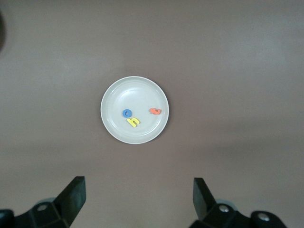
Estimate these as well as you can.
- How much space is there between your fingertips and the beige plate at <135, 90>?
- My estimate: 40.3 cm.
